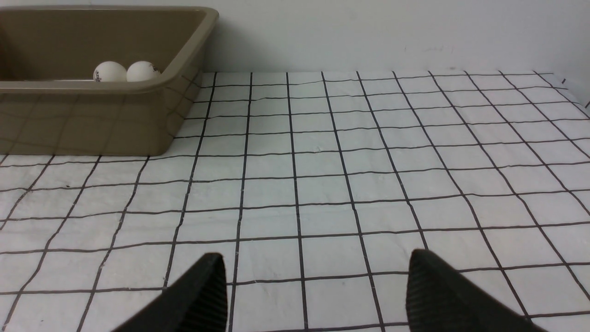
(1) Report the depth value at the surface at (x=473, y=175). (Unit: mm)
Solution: 392 millimetres
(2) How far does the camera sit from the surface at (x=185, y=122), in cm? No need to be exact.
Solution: 48 centimetres
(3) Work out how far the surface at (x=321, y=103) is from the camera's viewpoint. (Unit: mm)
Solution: 512 millimetres
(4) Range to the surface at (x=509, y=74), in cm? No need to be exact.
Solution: 57 centimetres
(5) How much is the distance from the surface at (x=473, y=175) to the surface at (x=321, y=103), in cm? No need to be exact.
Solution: 20 centimetres
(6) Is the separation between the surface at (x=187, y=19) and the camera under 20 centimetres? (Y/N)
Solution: N
